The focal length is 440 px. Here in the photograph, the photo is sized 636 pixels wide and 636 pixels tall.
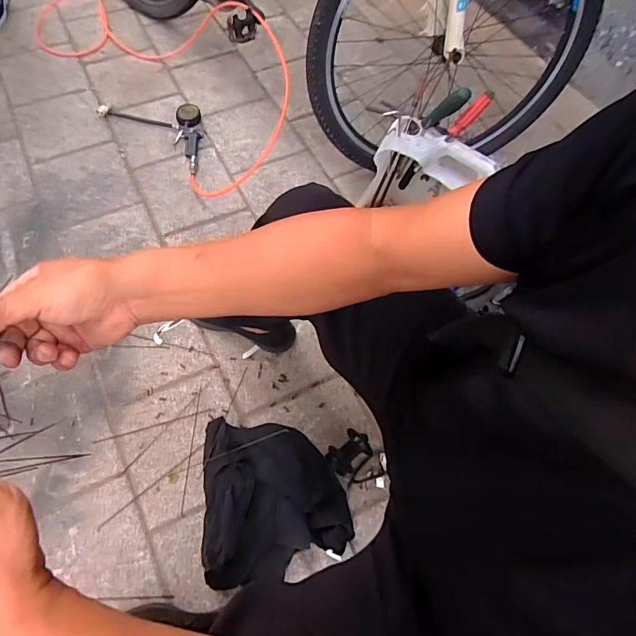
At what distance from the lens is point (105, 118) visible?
1167mm

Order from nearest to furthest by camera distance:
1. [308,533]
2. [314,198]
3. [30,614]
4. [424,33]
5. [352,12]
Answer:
[30,614], [314,198], [308,533], [352,12], [424,33]

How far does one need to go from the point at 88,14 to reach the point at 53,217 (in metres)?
0.824

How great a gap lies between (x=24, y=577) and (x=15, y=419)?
2.401 feet

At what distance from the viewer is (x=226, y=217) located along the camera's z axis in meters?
1.126

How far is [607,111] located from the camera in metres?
0.300

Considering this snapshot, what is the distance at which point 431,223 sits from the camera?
1.208 ft

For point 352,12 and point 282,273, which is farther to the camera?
point 352,12

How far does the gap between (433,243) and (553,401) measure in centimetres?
15.3

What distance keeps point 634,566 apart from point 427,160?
32.27 inches

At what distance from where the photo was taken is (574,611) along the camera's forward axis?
225 millimetres

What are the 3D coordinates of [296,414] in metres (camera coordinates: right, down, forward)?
(-0.057, 0.200, 0.960)

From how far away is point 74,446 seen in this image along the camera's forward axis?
82.1 centimetres

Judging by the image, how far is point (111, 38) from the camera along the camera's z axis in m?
1.291

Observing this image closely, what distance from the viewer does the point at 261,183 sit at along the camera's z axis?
1181mm

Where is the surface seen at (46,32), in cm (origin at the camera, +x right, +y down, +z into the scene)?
(-87.5, -92.0, 124.0)

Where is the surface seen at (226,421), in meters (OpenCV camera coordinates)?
(-0.201, 0.212, 0.922)

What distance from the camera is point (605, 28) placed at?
4.486 ft

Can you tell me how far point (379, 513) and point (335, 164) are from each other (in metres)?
0.887

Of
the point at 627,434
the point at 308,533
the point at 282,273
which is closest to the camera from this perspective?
the point at 627,434

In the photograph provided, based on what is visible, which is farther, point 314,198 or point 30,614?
point 314,198

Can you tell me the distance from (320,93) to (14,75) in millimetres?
968

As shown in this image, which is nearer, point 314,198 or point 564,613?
point 564,613
